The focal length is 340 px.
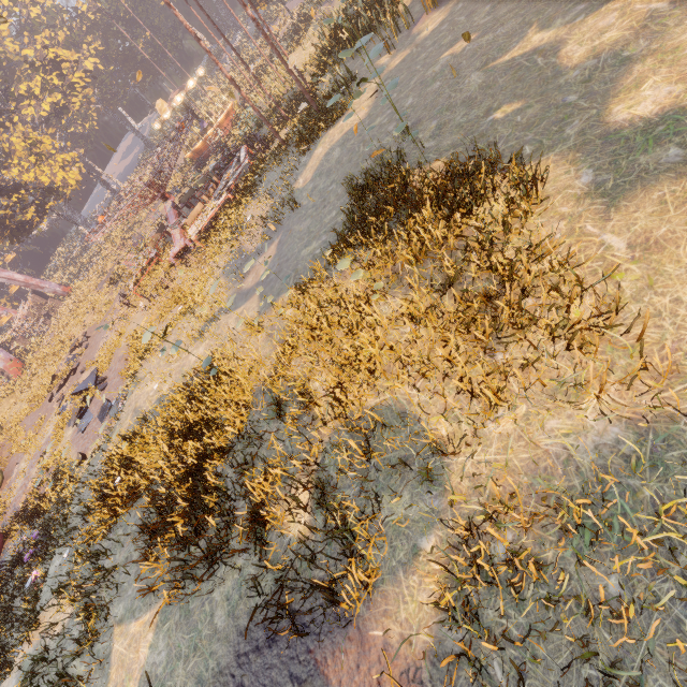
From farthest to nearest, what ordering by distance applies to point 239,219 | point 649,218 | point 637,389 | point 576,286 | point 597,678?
1. point 239,219
2. point 649,218
3. point 576,286
4. point 637,389
5. point 597,678

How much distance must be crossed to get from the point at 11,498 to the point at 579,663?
25.9 meters

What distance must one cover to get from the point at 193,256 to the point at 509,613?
18.7 metres

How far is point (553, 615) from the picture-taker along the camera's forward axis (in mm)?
3035

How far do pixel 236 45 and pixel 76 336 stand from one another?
191 ft

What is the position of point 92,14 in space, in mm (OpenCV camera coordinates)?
(-42481, -55763, 58219)

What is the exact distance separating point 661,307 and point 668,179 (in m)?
1.82

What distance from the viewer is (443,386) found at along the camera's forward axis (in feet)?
15.4

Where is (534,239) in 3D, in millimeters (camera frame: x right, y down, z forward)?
(2741, -1490, 4941)

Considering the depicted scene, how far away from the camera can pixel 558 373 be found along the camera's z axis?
376 centimetres

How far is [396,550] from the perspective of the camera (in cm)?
413

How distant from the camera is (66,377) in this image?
2477 centimetres

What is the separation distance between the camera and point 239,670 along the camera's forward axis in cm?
452

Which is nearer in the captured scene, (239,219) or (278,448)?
(278,448)

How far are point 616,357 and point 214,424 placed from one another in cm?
736

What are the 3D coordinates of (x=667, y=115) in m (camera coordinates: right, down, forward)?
(4.34, -3.06, 4.61)

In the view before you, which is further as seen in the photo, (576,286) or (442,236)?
(442,236)

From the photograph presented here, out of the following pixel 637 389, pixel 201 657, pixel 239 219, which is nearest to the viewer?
pixel 637 389

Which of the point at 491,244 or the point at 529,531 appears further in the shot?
the point at 491,244

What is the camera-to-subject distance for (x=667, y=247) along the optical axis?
12.5ft

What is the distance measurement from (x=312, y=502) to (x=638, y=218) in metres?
5.70

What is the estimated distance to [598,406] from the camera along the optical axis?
3.54 meters

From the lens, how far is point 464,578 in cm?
353
